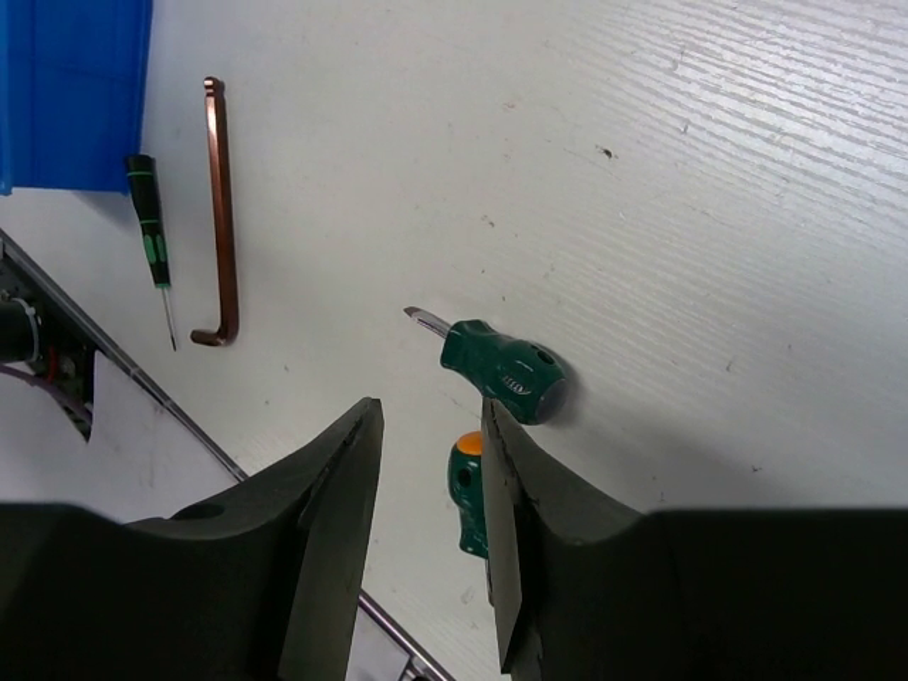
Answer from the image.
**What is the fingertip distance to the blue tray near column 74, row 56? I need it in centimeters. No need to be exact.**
39

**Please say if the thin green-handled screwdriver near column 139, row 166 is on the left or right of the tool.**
left

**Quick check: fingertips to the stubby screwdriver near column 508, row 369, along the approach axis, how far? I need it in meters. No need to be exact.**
0.06

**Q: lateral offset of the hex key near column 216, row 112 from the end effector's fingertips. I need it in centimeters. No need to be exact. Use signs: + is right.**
-15

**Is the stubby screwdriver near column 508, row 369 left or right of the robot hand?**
right

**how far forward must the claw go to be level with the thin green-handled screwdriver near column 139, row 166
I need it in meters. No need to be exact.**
0.28

